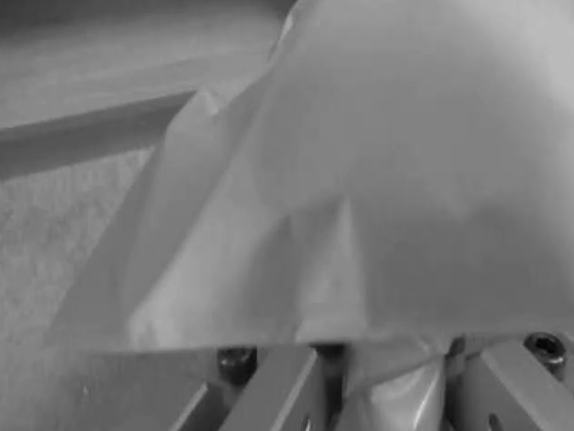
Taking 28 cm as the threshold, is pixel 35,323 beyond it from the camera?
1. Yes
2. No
1
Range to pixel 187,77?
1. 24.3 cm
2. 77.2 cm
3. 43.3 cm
3
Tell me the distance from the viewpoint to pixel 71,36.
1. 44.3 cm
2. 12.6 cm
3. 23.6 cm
1
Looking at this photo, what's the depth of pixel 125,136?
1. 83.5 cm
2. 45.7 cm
2
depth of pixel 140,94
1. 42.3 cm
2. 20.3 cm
1
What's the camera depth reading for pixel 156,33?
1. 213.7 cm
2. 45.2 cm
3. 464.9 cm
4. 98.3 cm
2
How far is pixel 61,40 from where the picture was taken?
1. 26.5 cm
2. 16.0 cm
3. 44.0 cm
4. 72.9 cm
3
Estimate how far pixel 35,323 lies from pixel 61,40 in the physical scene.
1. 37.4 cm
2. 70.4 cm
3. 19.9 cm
3
